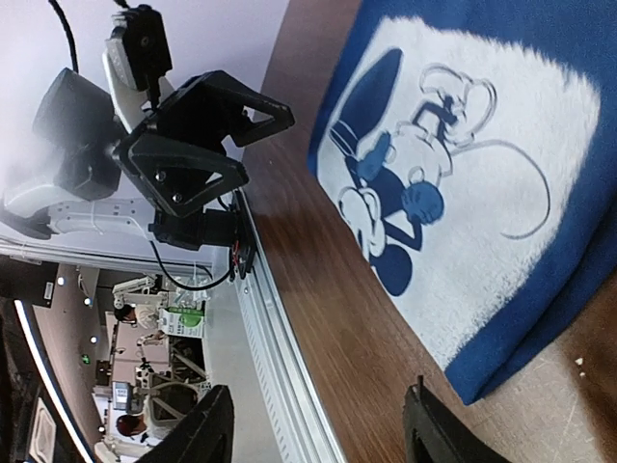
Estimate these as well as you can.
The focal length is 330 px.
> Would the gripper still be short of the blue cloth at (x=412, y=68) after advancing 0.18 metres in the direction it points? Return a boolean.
False
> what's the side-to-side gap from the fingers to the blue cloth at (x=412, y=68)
0.053 metres right.
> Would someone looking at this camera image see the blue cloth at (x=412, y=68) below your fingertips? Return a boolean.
False.
